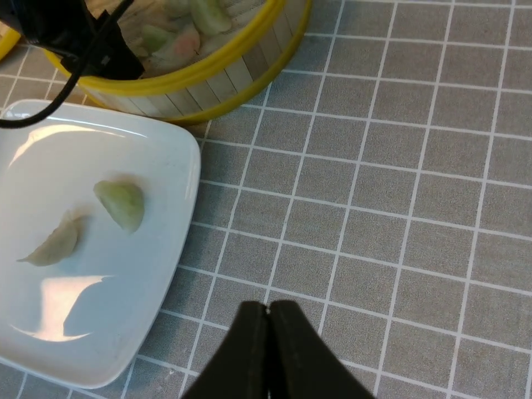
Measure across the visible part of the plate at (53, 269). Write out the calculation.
Real size ≈ 24.0 cm
Opposite edges: (10, 364), (124, 114)
Size in pixels = √((124 - 10)² + (364 - 114)²) = 275 px
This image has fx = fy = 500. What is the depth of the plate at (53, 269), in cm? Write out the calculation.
Distance from the camera = focal length · real size / size in pixels = 500 · 24.0 / 275 = 43.6 cm
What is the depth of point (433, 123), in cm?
40.7
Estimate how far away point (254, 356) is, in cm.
8.9
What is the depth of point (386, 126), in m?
0.417
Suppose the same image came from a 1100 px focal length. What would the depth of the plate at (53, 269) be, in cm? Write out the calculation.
Distance from the camera = focal length · real size / size in pixels = 1100 · 24.0 / 275 = 96.0 cm
